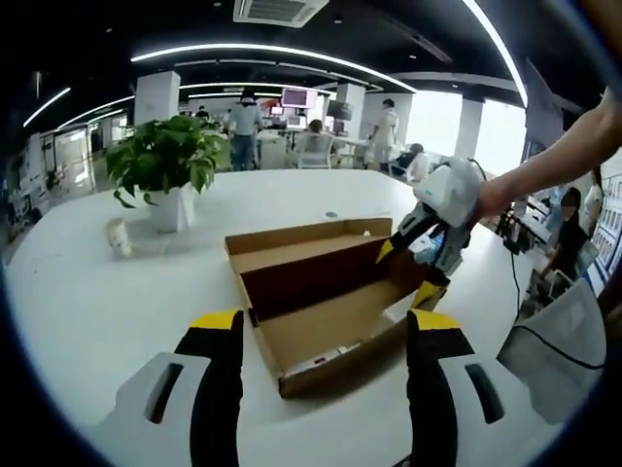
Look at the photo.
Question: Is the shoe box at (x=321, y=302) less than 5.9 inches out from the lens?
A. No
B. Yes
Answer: A

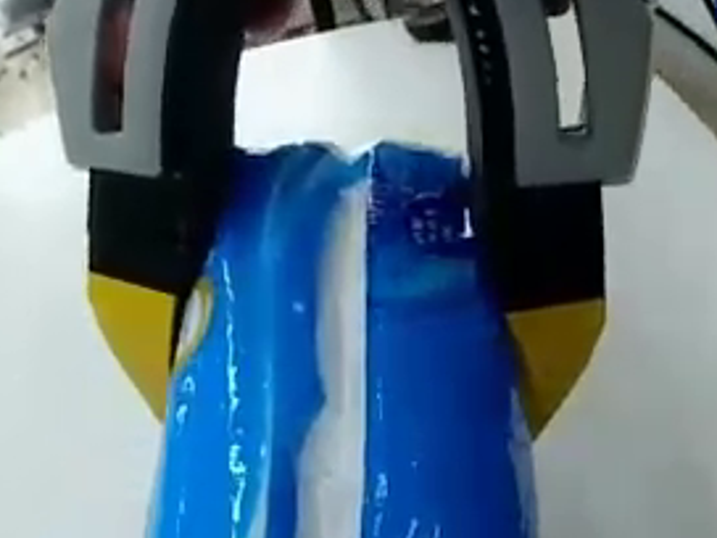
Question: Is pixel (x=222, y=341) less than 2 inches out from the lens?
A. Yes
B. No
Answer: B

